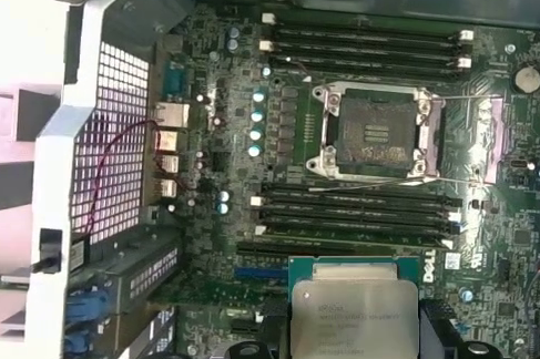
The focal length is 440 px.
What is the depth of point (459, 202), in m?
0.33
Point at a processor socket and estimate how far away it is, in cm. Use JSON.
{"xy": [379, 129], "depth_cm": 34.0}
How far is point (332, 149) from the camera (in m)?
0.34
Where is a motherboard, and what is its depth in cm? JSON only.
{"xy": [323, 132], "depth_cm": 33.6}
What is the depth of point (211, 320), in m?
0.34
